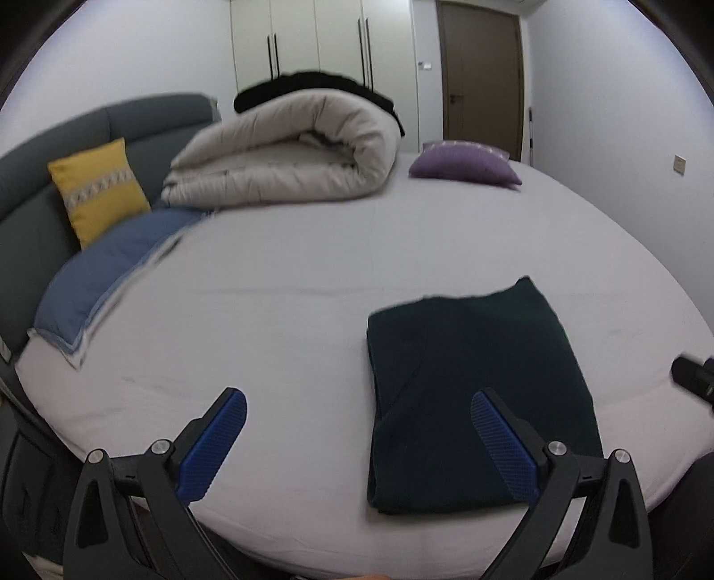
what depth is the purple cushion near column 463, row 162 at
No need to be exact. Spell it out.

Eighty-two centimetres

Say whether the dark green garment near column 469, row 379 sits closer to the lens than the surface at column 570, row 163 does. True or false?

True

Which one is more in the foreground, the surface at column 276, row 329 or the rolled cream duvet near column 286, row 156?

The surface at column 276, row 329

